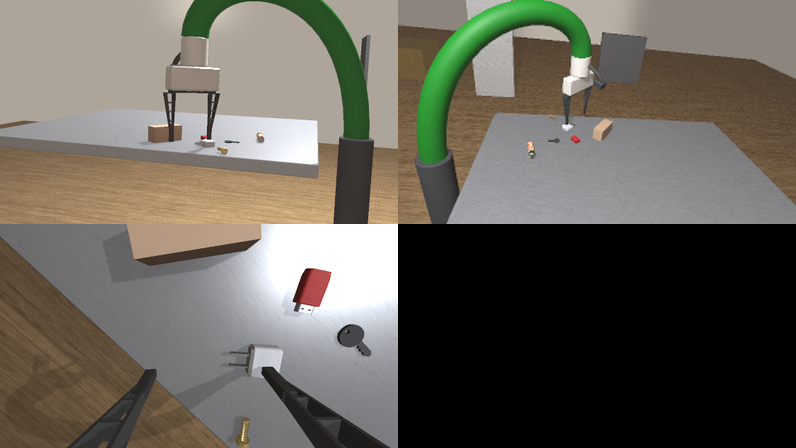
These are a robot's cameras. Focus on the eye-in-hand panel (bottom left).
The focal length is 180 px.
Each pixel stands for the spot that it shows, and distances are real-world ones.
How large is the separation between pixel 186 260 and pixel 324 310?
0.136 m

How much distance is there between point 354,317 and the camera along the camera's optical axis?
178 millimetres

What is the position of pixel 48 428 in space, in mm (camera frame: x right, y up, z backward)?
(-975, -603, -1137)

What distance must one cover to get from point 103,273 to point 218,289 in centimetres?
10.8

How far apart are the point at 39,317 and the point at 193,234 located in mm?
1189

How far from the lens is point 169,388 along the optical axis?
0.652 ft

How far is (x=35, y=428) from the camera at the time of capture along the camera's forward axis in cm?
113.8

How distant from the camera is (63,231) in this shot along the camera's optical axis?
0.523 feet

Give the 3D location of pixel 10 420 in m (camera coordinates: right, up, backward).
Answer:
(-1.219, -0.541, -1.121)

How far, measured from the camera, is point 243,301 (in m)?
0.175

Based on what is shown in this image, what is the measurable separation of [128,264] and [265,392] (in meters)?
0.188

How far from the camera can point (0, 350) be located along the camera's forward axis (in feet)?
3.278

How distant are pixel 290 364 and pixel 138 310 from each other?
0.534ft

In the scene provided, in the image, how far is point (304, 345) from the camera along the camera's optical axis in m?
0.186

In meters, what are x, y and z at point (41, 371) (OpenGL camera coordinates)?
(-0.921, -0.207, -1.032)

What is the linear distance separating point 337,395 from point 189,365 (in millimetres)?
161

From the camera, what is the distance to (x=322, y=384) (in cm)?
19.7

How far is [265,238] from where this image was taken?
16.1 cm
